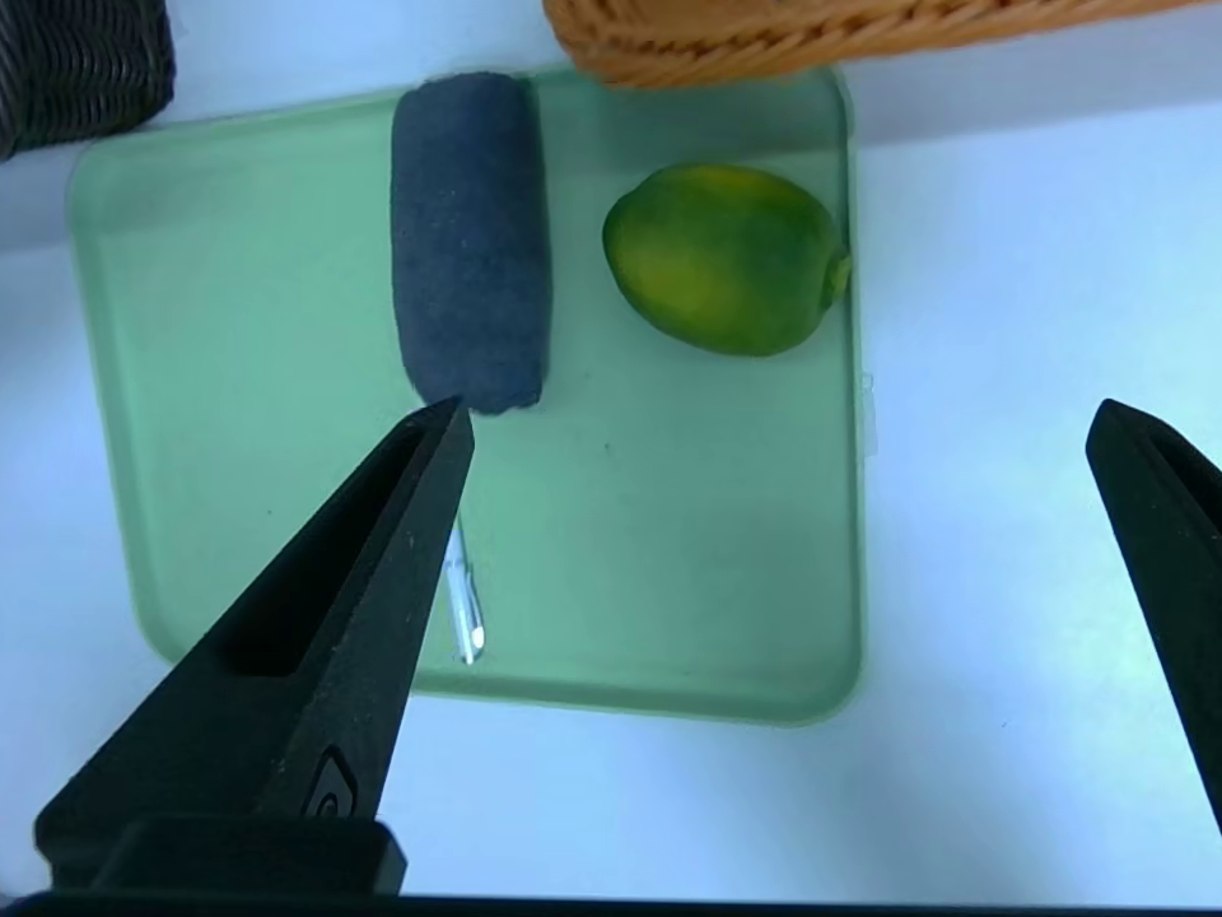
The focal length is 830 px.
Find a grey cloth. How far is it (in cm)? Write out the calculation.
Location: (470, 167)
Edge pixels: (465, 75), (476, 410)
Apparent span = √((476 - 465)² + (410 - 75)²) = 335 px
True span ≈ 12.1 cm
Distance from the camera = focal length · true span / apparent span = 830 · 12.1 / 335 = 30.0 cm
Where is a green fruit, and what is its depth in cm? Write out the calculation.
Location: (730, 263)
Edge pixels: (611, 211), (834, 300)
Apparent span = √((834 - 611)² + (300 - 211)²) = 240 px
True span ≈ 8.2 cm
Distance from the camera = focal length · true span / apparent span = 830 · 8.2 / 240 = 28.4 cm
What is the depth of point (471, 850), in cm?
40.2
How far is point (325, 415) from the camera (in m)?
0.392
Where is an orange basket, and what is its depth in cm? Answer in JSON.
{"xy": [651, 42], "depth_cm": 24.5}
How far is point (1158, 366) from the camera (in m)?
0.303
